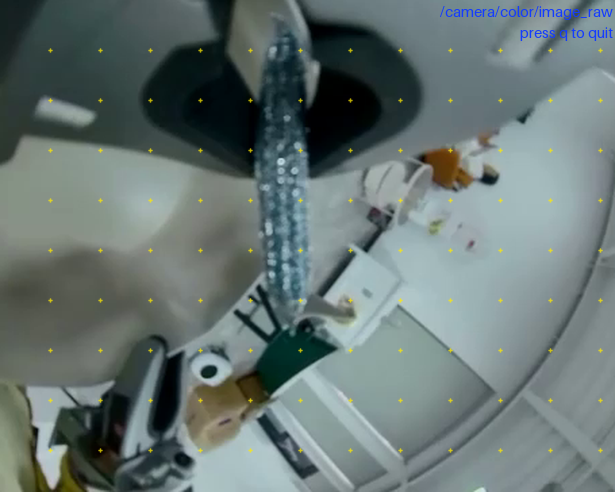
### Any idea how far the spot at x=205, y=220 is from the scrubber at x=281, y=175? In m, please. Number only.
0.14

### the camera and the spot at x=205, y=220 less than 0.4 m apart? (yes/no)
Yes

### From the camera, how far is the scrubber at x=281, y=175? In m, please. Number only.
0.08

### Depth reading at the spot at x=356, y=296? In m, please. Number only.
2.31

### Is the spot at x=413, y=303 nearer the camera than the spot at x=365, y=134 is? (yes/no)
No

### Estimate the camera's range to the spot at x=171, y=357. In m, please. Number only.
0.15

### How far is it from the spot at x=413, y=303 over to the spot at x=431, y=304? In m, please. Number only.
0.22

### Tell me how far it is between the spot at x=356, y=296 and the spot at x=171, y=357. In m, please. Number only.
2.32

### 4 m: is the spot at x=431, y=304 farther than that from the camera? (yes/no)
No

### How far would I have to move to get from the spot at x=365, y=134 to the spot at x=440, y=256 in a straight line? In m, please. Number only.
2.85

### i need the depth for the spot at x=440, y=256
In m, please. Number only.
2.37

